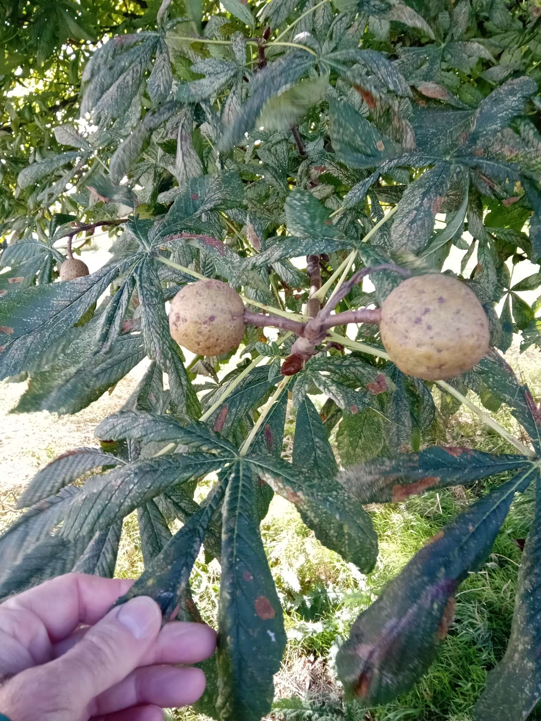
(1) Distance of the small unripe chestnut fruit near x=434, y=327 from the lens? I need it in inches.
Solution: Approx. 9.6 in.
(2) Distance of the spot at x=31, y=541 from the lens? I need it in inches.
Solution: Approx. 13.8 in.
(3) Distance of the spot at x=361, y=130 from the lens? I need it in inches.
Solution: Approx. 14.2 in.
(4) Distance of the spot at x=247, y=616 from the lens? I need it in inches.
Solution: Approx. 11.0 in.
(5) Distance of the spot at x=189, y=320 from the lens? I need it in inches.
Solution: Approx. 11.1 in.
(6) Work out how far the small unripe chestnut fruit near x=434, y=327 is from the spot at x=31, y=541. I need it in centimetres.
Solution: Approx. 24.8 cm.
